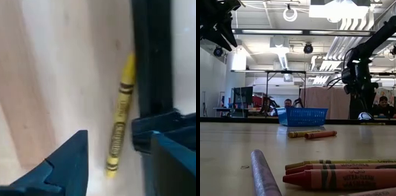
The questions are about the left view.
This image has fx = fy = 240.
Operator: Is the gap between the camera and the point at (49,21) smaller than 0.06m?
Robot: No
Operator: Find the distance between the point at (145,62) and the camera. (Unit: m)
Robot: Approx. 0.129m
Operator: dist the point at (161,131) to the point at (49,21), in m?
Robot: Approx. 0.091m
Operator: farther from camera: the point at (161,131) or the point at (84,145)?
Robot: The point at (161,131)
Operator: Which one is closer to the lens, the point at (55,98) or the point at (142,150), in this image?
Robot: The point at (142,150)
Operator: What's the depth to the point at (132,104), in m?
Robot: Approx. 0.155m
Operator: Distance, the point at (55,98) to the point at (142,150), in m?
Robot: Approx. 0.068m
